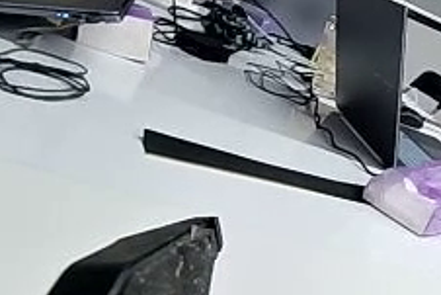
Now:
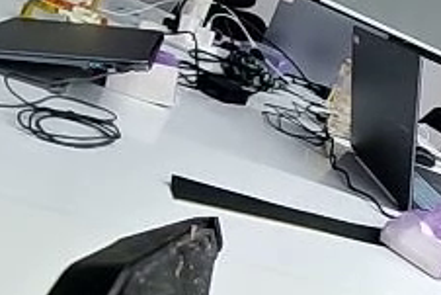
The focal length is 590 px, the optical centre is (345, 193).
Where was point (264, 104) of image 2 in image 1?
[246, 63]
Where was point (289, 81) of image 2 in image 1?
[274, 40]
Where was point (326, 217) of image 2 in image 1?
[308, 175]
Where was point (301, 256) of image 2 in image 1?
[280, 213]
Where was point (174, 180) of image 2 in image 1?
[147, 135]
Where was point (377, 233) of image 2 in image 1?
[360, 190]
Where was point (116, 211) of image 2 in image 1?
[83, 165]
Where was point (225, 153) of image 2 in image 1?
[203, 110]
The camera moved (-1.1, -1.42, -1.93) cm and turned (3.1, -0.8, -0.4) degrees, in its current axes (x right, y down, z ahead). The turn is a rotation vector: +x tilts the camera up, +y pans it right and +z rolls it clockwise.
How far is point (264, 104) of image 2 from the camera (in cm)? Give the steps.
Match in image 1: (246, 63)
Lens distortion: small
With the camera's turn undone = (246, 63) rotated by (-3.1, 0.8, 0.4) degrees = (256, 96)
Disparity in x = 256 - 264 = -8 px, too small to triangulate
Depth ≈ 120.9 cm
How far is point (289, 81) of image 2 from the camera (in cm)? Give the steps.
Match in image 1: (274, 40)
Lens distortion: small
With the camera's turn undone = (274, 40) rotated by (-3.1, 0.8, 0.4) degrees = (284, 73)
Disparity in y = 73 - 81 = -8 px, too small to triangulate
Depth ≈ 154.8 cm
